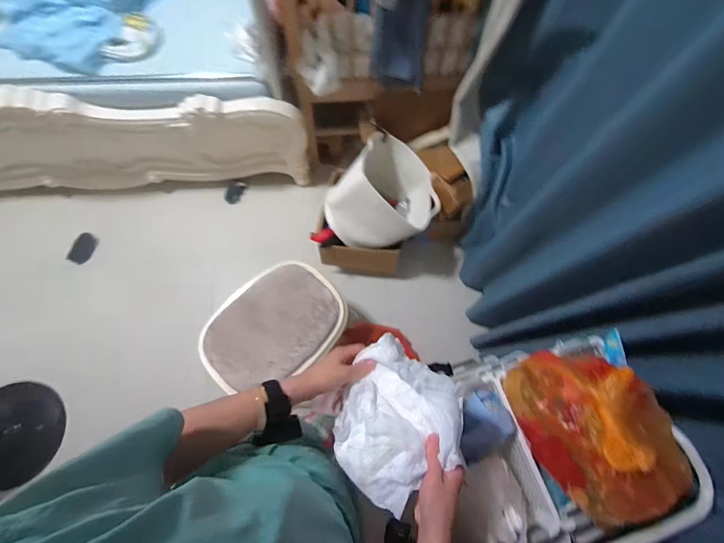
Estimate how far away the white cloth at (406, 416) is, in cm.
48.6
